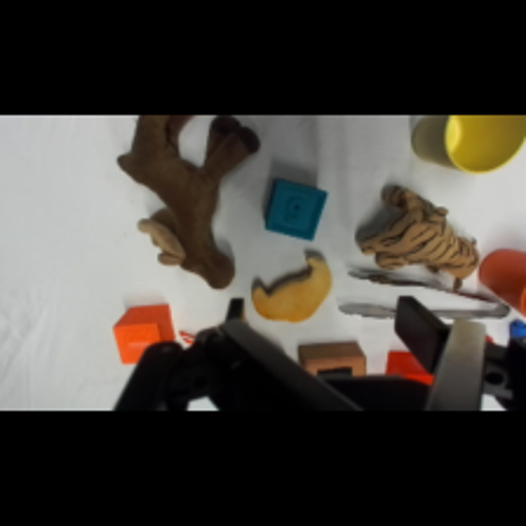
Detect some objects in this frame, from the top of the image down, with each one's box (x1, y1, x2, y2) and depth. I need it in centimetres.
1. yellow cup: [413, 115, 526, 174]; 32.2 cm
2. brown moose plush toy: [117, 115, 261, 289]; 30.1 cm
3. blue plastic object: [265, 178, 329, 242]; 31.5 cm
4. tiger plush toy: [359, 188, 479, 291]; 30.4 cm
5. metal tongs: [340, 270, 512, 319]; 40.5 cm
6. orange cube block: [113, 305, 176, 364]; 35.2 cm
7. brown box: [298, 343, 366, 378]; 39.3 cm
8. orange cube block: [385, 352, 434, 385]; 40.2 cm

